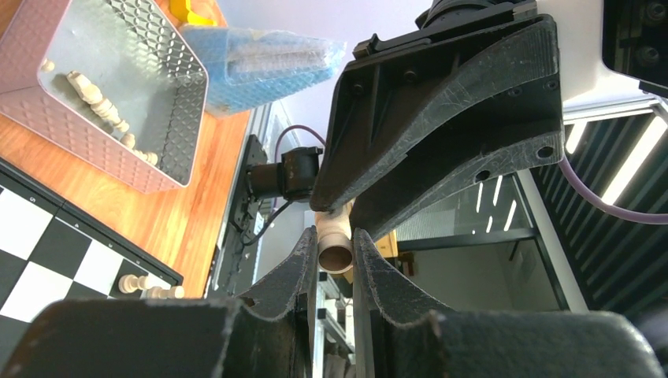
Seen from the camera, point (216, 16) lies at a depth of 0.6 m.
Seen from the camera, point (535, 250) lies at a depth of 4.1 m.
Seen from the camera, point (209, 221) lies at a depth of 0.5 m.
